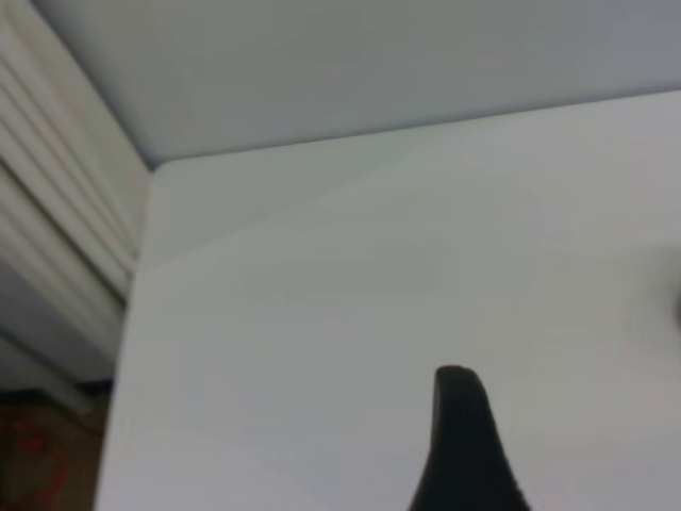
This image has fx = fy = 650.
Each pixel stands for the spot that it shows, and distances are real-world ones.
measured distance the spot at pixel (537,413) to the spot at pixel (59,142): 555 millimetres
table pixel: (351,277)
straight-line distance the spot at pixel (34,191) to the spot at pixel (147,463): 299 millimetres
